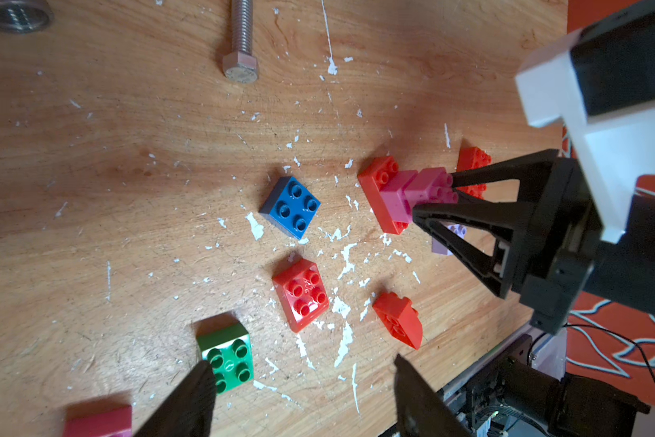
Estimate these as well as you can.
**Question:** If a background remover erased everything farther away than the nearer of the green brick at (227,346) and the metal pipe fitting at (11,6), would the green brick at (227,346) be erased?
**Answer:** Yes.

**Question:** If this photo were flipped top to bottom, would the metal pipe fitting at (11,6) appear to the left or right of the green brick at (227,346)?
**Answer:** Left.

**Question:** In a selfie-style mirrored version of this photo, is the metal pipe fitting at (11,6) on the left side?
**Answer:** No.

**Question:** If the camera were focused on the metal pipe fitting at (11,6), would switching to the green brick at (227,346) mean focusing farther away?
**Answer:** Yes.

**Question:** From the camera's view, which side of the green brick at (227,346), right or left, is nearer to the gripper?
**Answer:** Right.

